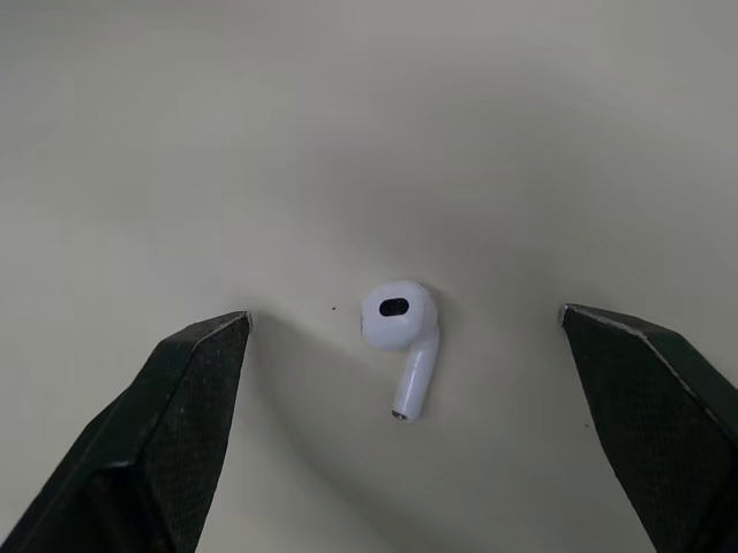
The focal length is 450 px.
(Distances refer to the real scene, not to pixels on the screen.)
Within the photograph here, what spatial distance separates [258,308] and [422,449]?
2.00 inches

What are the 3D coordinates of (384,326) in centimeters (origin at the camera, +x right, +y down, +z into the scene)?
(0.3, 1.0, 10.0)

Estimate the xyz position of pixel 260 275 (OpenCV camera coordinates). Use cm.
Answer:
(-2.7, -0.1, 10.9)

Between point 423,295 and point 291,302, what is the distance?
0.032 meters

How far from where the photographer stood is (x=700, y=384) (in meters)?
0.064

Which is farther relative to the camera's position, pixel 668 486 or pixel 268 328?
pixel 268 328

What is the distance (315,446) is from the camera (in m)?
0.105

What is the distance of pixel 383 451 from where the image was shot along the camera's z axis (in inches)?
4.08

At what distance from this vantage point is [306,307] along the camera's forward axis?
10.7cm

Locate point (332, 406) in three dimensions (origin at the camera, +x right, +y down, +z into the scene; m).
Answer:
(-0.009, 0.030, 0.105)

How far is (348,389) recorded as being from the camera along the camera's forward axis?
0.345 feet

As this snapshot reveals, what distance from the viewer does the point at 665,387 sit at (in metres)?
0.067

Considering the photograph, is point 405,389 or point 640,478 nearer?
point 640,478

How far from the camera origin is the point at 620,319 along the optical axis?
0.083m

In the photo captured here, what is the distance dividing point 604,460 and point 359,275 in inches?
2.66

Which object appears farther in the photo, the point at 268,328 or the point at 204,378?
the point at 268,328

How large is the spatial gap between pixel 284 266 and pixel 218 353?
0.101 ft

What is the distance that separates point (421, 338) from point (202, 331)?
1.83 inches

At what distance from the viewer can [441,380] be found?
0.340ft

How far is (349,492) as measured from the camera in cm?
10.3
